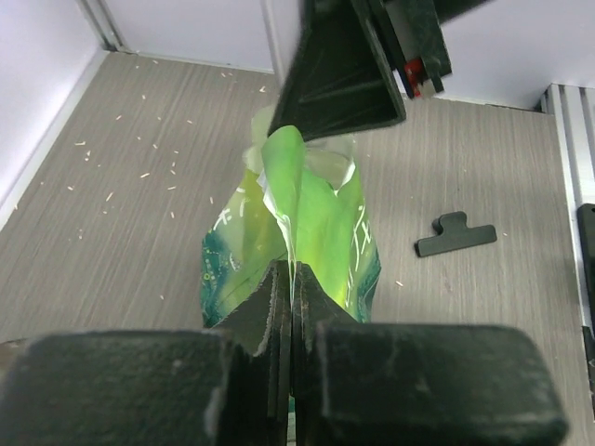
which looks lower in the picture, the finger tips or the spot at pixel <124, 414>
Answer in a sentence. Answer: The spot at pixel <124, 414> is lower in the picture.
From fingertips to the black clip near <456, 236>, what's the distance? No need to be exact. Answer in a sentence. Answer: Measured from the fingertips, the black clip near <456, 236> is 35 centimetres away.
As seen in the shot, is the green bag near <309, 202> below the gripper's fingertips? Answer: No.
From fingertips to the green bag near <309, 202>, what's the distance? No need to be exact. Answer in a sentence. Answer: Measured from the fingertips, the green bag near <309, 202> is 6 centimetres away.
